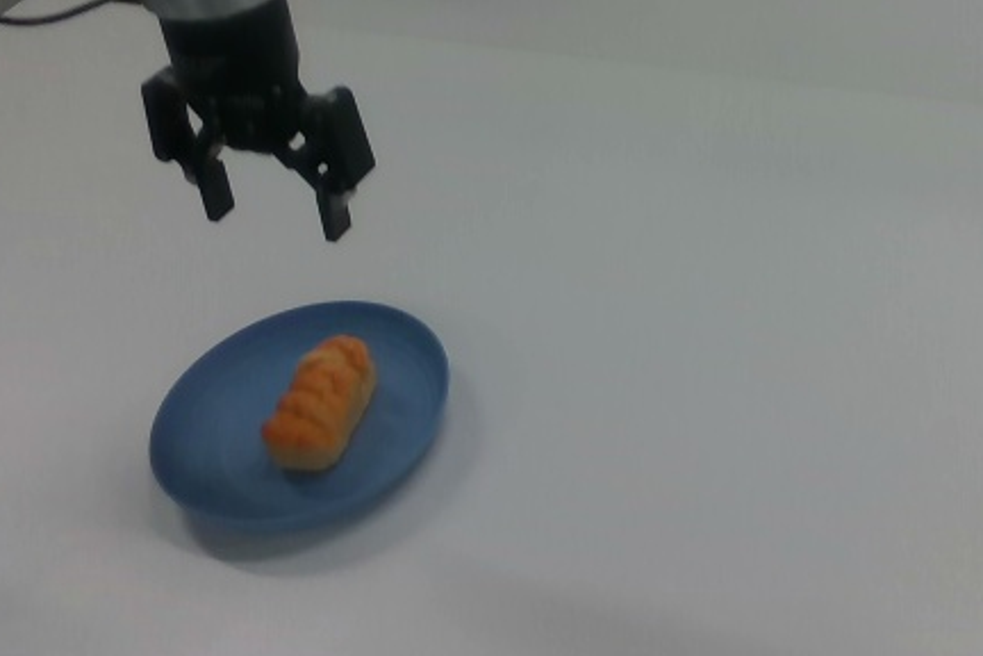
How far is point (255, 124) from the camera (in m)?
0.840
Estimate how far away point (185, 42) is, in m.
0.802
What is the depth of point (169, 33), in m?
0.807
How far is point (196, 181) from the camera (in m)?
0.901
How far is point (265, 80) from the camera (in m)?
0.821
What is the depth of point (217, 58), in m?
0.805
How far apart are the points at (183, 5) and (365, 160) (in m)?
0.148
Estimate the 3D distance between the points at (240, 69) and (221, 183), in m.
0.134
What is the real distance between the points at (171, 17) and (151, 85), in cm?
7.3
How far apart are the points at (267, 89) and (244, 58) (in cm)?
3.2
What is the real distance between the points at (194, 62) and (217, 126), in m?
0.059
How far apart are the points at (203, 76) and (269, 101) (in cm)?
4.4
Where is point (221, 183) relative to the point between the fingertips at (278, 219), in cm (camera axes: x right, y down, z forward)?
-4.0, -2.3, 1.1
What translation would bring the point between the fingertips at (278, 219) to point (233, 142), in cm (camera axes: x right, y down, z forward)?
-2.0, -5.1, -3.7
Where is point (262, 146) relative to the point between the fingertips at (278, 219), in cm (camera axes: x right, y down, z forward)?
0.0, -4.8, -4.6
